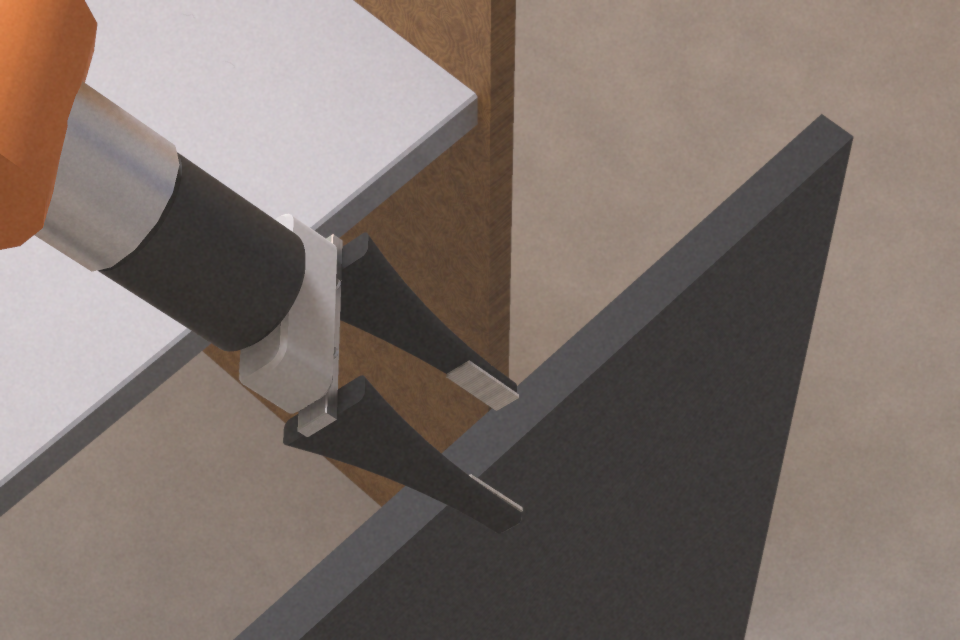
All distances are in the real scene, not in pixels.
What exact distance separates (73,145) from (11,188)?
0.105 ft

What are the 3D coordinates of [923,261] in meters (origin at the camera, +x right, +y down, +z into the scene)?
(0.386, -0.051, 2.059)

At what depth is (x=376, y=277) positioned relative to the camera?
91.2 cm

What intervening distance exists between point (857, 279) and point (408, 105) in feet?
2.61

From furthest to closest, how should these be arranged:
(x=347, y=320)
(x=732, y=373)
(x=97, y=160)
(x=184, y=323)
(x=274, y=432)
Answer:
1. (x=274, y=432)
2. (x=732, y=373)
3. (x=347, y=320)
4. (x=184, y=323)
5. (x=97, y=160)

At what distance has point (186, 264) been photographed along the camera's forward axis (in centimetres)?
82.7

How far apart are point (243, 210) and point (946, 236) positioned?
1325mm

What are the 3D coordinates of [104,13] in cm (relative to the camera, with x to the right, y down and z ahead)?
(-22.0, -18.0, 138.7)

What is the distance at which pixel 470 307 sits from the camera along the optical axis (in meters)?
1.55

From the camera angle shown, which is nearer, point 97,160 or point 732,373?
point 97,160

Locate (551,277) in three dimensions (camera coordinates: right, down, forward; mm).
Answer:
(62, -37, 2050)

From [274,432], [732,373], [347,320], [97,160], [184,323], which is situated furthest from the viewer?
[274,432]

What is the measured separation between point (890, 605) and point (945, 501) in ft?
0.35

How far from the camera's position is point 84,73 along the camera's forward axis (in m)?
0.81

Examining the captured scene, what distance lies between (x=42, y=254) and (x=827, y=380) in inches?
34.77

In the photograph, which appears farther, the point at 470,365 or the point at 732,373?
the point at 732,373

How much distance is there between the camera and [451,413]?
5.543 feet

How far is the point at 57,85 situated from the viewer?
78.3 centimetres

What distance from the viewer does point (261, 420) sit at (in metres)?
1.97

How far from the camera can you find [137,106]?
4.427 feet

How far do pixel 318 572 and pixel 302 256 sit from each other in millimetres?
205

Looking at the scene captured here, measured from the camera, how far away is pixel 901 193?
209.9 cm

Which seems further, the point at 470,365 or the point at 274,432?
the point at 274,432
